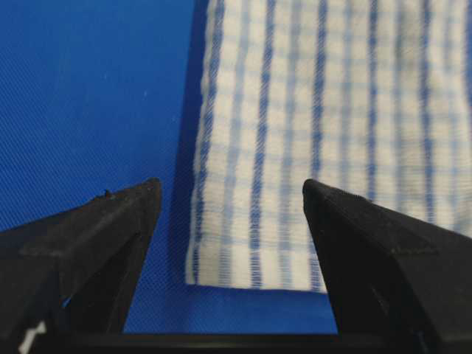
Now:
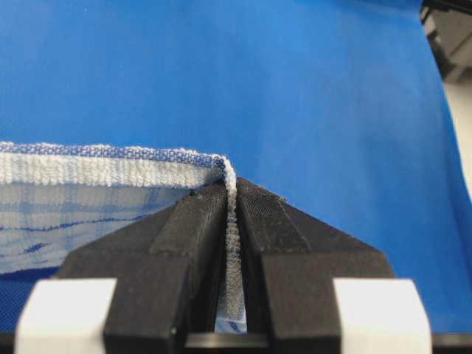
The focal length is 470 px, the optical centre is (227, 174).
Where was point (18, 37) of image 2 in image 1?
out of view
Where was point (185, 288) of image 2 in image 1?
on the gripper
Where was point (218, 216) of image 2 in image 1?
on the gripper
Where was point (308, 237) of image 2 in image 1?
on the gripper
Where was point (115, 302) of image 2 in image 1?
on the gripper
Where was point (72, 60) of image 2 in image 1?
out of view
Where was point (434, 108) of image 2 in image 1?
out of view
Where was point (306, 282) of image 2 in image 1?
on the gripper
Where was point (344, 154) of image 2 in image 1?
out of view
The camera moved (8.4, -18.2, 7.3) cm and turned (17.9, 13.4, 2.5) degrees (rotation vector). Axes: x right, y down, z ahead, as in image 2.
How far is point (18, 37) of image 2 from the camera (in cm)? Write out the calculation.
Same point in image 1: out of view, so can't triangulate
Depth ≈ 32.3 cm
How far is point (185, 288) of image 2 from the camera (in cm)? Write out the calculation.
Same point in image 1: it moves with the camera, so can't triangulate
Depth ≈ 8.5 cm
